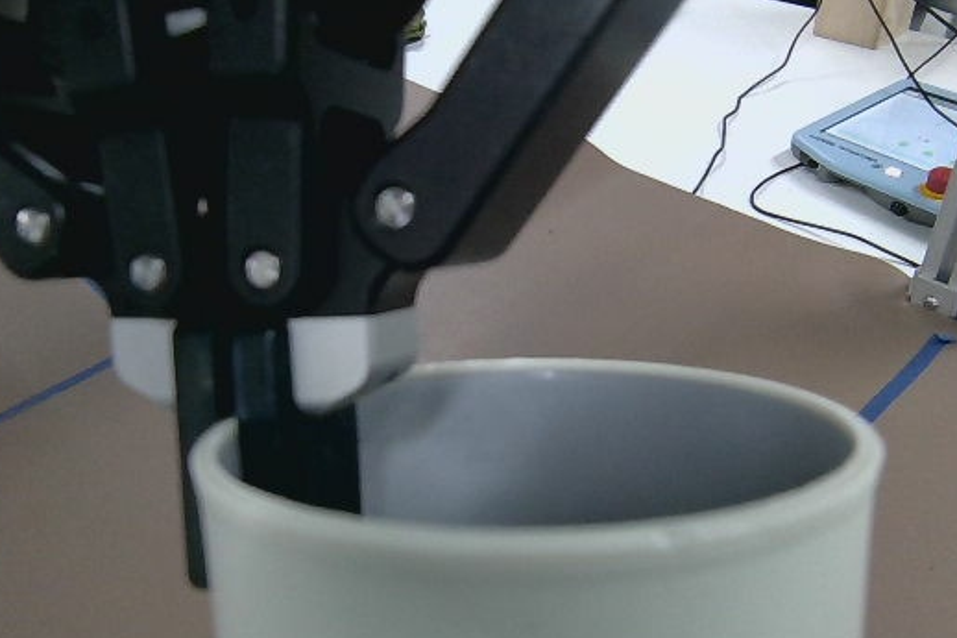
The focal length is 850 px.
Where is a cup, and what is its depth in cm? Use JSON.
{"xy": [592, 590], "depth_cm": 8.8}
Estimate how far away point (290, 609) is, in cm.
9.8
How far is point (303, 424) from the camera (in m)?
0.12
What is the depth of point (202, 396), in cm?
12.7
